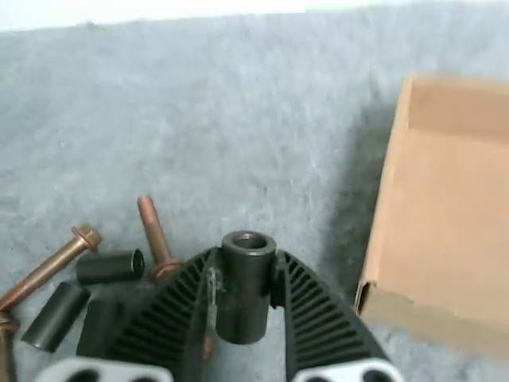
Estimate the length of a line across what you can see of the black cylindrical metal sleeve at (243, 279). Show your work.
True size ≈ 4.0 cm
Endpoints: (235, 343), (250, 231)
Size in pixels = √((250 − 235)² + (343 − 231)²) = 113 px
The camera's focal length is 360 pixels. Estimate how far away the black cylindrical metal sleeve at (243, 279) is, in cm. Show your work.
Distance from the camera = focal length × true size / size in pixels = 360 × 4.0 / 113 = 12.7 cm
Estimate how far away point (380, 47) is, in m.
0.333
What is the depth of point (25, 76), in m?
0.371
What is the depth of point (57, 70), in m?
0.370
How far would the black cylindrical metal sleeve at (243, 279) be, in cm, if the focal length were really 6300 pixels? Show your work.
Distance from the camera = focal length × true size / size in pixels = 6300 × 4.0 / 113 = 223.0 cm
